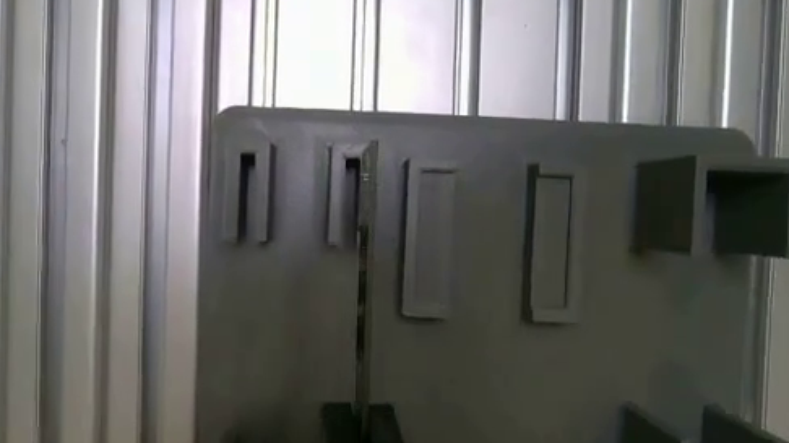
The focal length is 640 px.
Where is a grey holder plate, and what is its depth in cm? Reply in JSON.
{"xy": [539, 307], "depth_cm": 23.4}
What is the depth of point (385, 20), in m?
0.247
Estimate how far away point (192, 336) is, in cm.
24.6
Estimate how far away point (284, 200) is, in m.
0.241
